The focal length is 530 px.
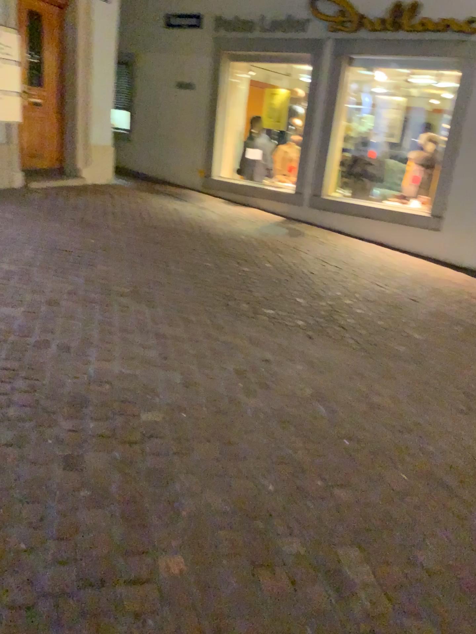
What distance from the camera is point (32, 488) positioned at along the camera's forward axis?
1.77 meters

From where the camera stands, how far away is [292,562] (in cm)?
173

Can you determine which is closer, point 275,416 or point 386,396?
point 275,416

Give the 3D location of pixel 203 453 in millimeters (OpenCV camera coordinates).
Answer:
(-140, 595, 2182)

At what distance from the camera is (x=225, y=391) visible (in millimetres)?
2738

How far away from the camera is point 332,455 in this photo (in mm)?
2381

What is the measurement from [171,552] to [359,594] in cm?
61

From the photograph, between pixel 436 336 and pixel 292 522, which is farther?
pixel 436 336

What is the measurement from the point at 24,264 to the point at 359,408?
2.56 m

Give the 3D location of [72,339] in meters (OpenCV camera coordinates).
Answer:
(-0.91, 0.16, 2.88)

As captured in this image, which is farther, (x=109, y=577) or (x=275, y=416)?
(x=275, y=416)

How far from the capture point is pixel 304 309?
4.33 meters

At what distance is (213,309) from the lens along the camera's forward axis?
384 centimetres

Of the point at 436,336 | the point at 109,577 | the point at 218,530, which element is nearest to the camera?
the point at 109,577

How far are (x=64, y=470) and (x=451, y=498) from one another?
64.2 inches

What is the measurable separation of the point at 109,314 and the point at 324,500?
1859 mm

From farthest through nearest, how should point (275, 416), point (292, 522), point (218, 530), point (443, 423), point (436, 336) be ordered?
1. point (436, 336)
2. point (443, 423)
3. point (275, 416)
4. point (292, 522)
5. point (218, 530)

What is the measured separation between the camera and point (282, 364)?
3217mm

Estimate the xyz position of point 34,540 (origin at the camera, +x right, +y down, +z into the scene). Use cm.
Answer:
(-60, 69, 157)

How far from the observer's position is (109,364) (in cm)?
272

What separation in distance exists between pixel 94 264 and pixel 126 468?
2538 mm

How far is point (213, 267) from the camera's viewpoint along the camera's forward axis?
4.89m

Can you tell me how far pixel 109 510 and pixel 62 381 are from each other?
0.87m
